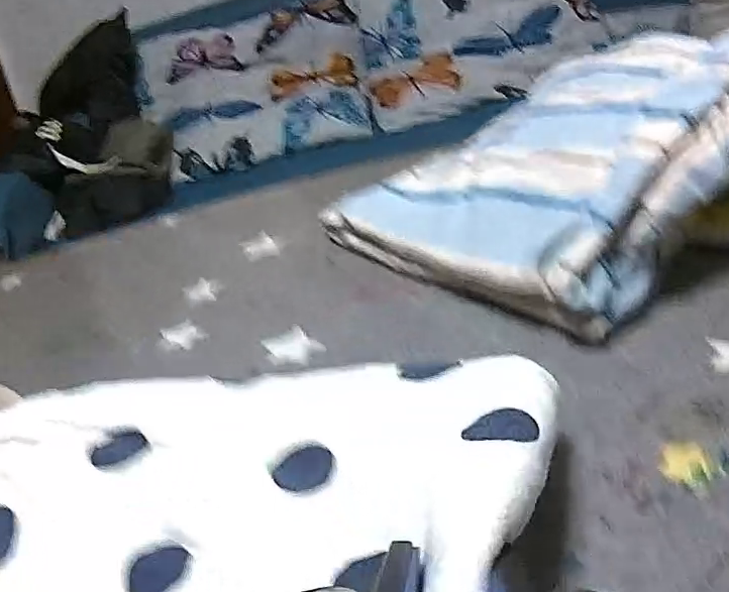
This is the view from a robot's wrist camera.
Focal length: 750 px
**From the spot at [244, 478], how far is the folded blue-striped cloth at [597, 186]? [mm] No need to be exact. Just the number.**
175

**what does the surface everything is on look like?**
it's a grey surface, maybe fabric, with a white star pattern.

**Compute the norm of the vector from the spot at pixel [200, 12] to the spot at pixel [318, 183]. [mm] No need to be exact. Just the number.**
1546

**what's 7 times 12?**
7 times 12 is 84.

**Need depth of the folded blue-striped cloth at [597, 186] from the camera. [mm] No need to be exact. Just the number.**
284

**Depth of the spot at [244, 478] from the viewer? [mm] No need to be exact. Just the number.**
209

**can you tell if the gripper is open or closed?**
not really, only a bit of a dark gripper-like part shows at the bottom edge, so it's hard to say.

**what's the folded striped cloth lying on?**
it's lying on a grey surface with white stars on it.

